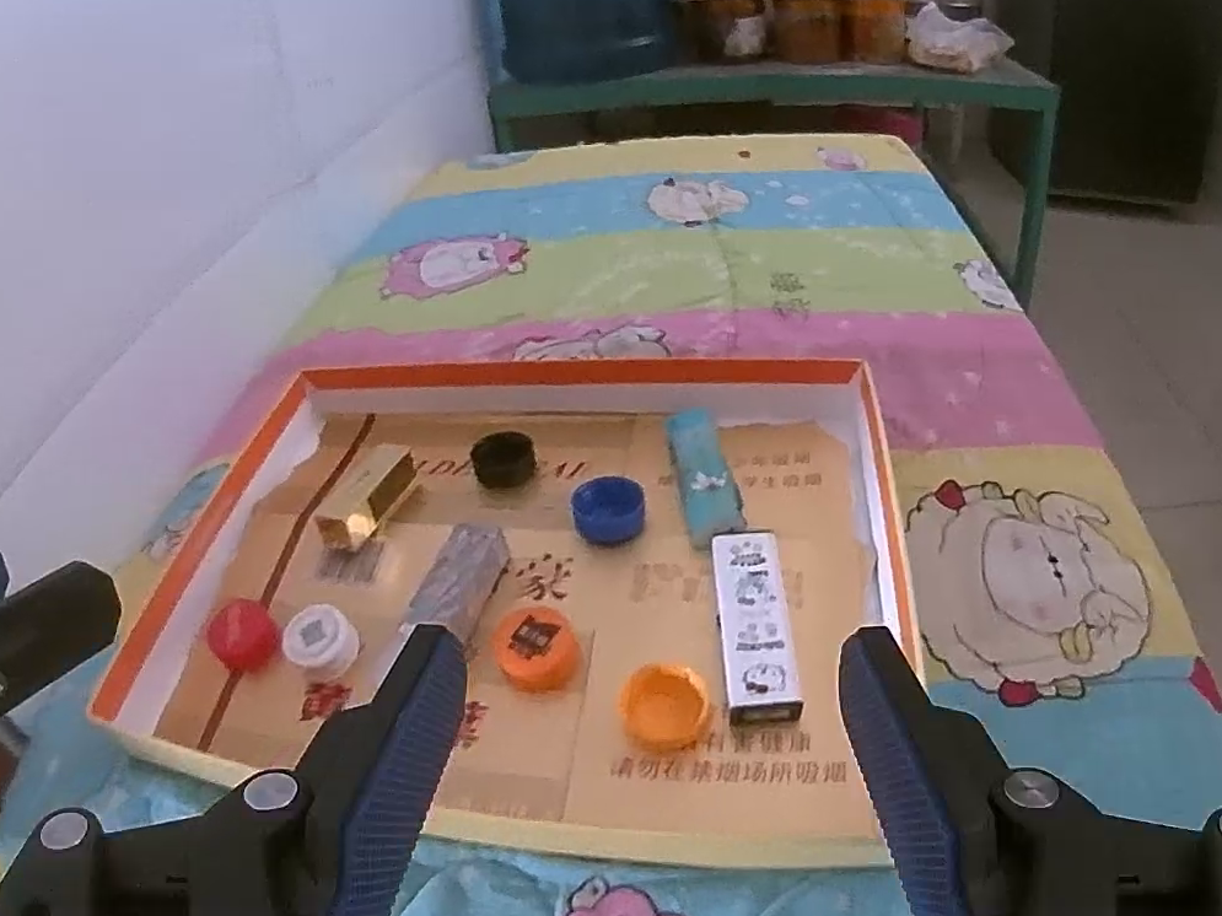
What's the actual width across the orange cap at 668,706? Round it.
3 cm.
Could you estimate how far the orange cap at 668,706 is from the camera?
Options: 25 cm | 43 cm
25 cm
